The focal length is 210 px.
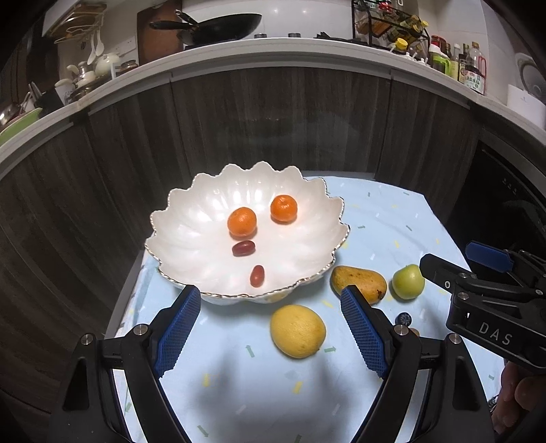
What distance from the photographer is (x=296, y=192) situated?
36.5 centimetres

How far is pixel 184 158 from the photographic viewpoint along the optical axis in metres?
0.564

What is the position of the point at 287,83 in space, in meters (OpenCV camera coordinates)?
(0.041, -0.367, 0.421)

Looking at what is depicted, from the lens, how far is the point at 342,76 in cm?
39.6

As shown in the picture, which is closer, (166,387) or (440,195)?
(166,387)

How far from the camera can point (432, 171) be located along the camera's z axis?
1.823 ft

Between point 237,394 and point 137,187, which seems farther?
point 137,187

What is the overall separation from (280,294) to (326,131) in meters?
0.481

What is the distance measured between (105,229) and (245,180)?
0.632 metres

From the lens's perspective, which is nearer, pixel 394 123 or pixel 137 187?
pixel 394 123

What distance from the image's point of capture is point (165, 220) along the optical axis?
29.7 cm

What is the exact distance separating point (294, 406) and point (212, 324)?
0.446 feet

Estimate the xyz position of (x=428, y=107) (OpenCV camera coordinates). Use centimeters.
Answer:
(47.1, -37.3, 40.6)

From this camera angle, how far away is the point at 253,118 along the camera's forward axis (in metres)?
0.489

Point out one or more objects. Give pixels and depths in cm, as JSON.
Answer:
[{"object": "yellow lemon", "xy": [298, 331], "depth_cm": 17.9}]

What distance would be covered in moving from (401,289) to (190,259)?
0.968 ft

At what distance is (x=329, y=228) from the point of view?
11.51 inches

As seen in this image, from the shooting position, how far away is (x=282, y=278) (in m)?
0.266
